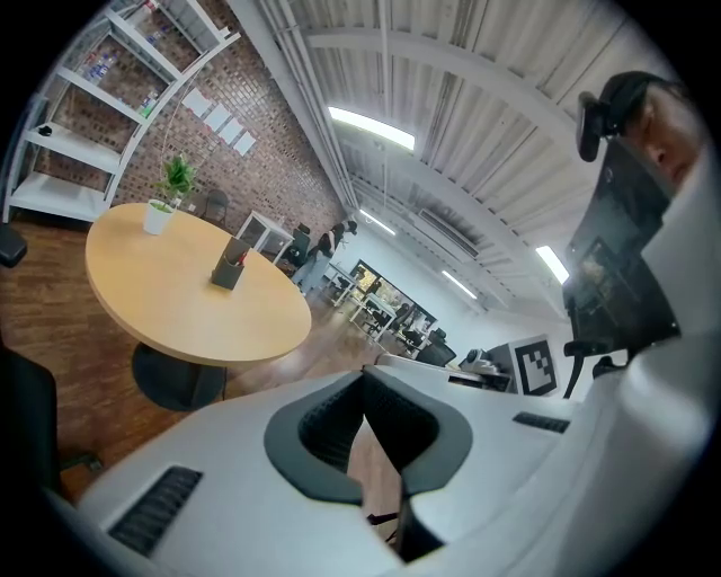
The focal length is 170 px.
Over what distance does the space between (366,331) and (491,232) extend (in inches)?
119.65

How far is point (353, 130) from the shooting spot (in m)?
2.037

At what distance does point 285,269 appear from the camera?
3481 mm

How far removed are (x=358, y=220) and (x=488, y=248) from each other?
10.907 ft

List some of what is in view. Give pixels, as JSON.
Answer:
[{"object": "small potted plant", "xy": [158, 214]}]

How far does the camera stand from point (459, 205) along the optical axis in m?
2.066

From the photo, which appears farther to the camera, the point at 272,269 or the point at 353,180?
the point at 353,180

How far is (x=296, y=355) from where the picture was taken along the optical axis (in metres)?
1.566

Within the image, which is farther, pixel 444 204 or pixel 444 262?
pixel 444 262

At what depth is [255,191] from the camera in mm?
2223

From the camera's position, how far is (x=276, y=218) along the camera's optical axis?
3070 mm

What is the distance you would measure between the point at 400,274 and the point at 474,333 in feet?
8.706

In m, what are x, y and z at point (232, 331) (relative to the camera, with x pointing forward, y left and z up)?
(0.378, 0.337, -0.116)

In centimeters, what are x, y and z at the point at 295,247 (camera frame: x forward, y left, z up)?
(315.3, 127.7, 79.4)

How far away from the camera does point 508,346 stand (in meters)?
0.126

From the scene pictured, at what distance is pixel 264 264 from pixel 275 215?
267.5cm

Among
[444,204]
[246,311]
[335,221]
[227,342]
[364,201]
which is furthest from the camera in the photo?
[335,221]

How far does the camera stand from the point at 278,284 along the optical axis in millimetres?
845
